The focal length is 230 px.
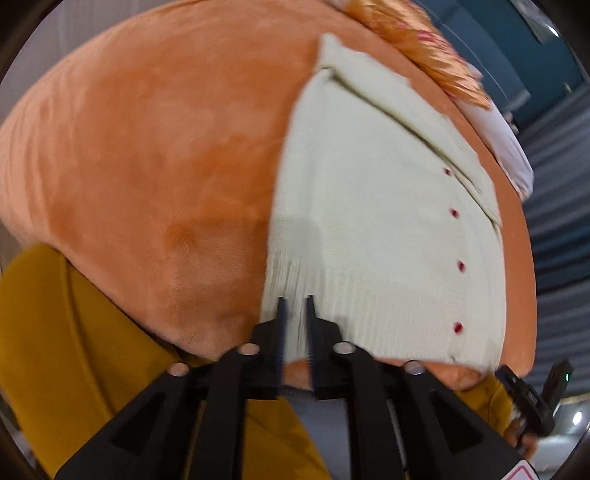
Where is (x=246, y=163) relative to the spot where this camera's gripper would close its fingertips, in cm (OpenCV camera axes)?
(-3.4, -9.1, 1.7)

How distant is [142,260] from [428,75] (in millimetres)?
1051

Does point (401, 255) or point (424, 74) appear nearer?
point (401, 255)

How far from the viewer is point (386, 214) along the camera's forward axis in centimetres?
17.8

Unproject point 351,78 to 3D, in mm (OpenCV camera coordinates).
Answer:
(67, -203, 219)

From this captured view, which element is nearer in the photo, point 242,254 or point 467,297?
point 242,254

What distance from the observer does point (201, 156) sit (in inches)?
5.29

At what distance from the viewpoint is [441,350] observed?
170 millimetres

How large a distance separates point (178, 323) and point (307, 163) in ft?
0.432

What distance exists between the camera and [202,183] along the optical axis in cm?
13.0

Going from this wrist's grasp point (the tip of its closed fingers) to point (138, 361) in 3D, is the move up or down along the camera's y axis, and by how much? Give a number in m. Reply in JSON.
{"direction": "down", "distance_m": 0.020}

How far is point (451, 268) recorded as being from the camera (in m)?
0.204

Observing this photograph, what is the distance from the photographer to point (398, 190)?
0.196 m

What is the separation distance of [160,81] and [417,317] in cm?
30.1

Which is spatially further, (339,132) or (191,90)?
(339,132)

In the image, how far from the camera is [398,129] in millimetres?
232

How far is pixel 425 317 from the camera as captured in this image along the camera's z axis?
0.555 ft

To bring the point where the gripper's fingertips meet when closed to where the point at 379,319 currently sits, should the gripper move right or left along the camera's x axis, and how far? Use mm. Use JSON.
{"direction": "right", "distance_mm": 59}

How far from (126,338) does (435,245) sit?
255mm

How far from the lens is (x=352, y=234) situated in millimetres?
157

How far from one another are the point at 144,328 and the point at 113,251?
45 mm

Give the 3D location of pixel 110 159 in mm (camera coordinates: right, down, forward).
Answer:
(-122, -57, 105)

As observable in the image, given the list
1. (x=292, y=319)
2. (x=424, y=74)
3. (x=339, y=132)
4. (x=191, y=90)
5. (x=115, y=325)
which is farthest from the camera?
(x=424, y=74)

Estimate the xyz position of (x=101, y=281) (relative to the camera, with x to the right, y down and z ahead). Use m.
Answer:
(-0.105, 0.019, 0.088)

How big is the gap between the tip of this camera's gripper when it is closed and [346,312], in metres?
0.034

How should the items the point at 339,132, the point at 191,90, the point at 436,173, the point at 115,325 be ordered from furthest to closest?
the point at 436,173
the point at 339,132
the point at 191,90
the point at 115,325

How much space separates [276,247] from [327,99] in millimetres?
164
